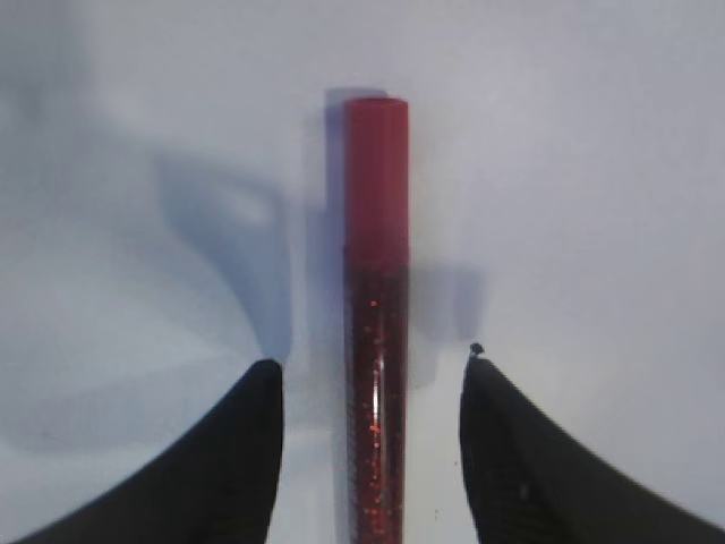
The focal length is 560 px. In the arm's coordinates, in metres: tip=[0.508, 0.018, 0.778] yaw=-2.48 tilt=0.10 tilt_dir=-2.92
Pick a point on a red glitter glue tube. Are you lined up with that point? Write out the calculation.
Red glitter glue tube: at (376, 121)
Spot straight below the gripper: (372, 393)
Error right in the picture ≈ 0.000 m
Error up in the picture ≈ 0.058 m
Picture right, in the arm's axes = (cos(yaw), sin(yaw)) = (cos(-2.48), sin(-2.48)) = (-0.789, -0.614)
Picture up, in the arm's axes = (-sin(yaw), cos(yaw)) = (0.614, -0.789)
Move = error right × picture right + error up × picture up = 0.000 × (-0.789, -0.614) + 0.058 × (0.614, -0.789) = (0.036, -0.046) m
Goal = tip + move = (0.508, 0.018) + (0.036, -0.046) = (0.544, -0.028) m
Distance to move = √(0.036² + (-0.046)²) = 0.058 m
Lined up (within 0.02 m)? 0.058 ≥ 0.02, so no
